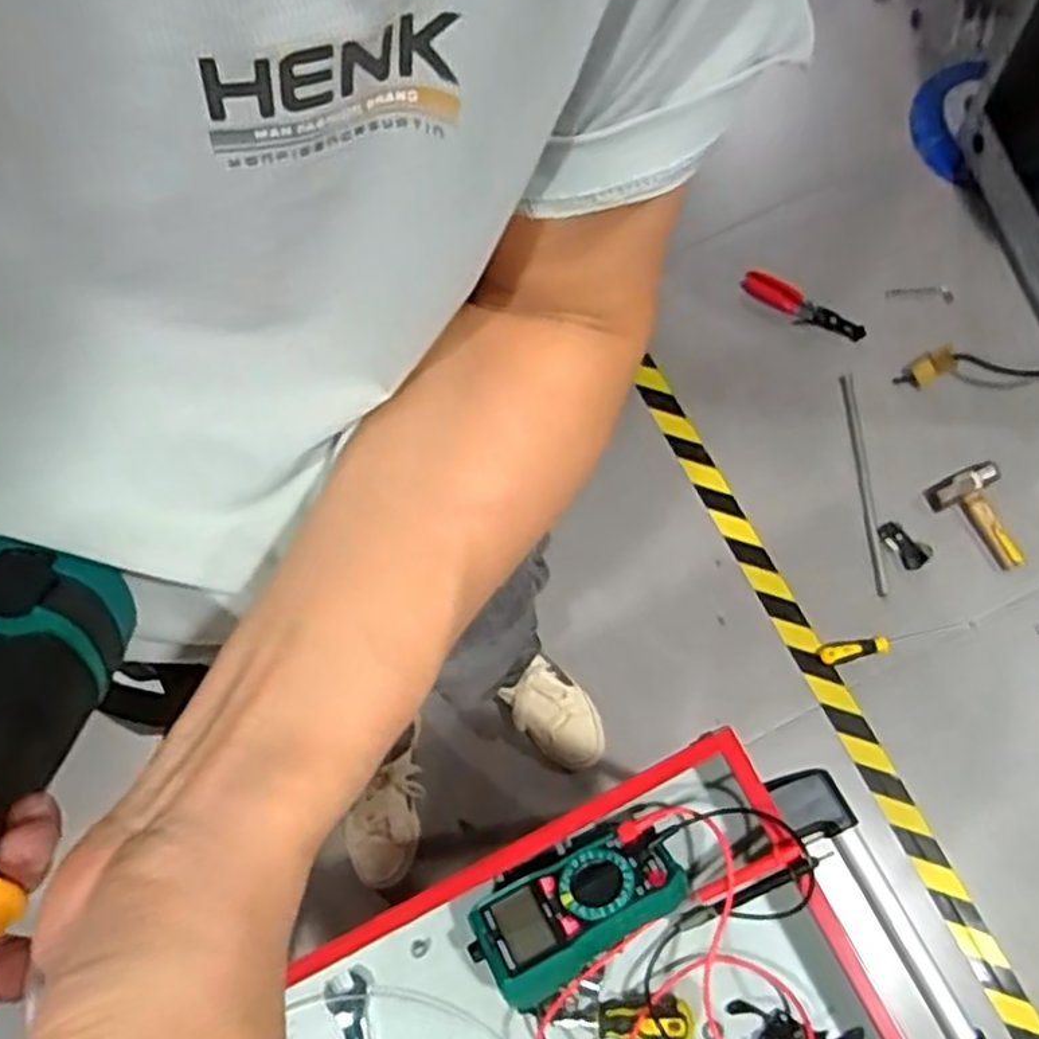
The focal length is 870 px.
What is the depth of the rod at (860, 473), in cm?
142.3
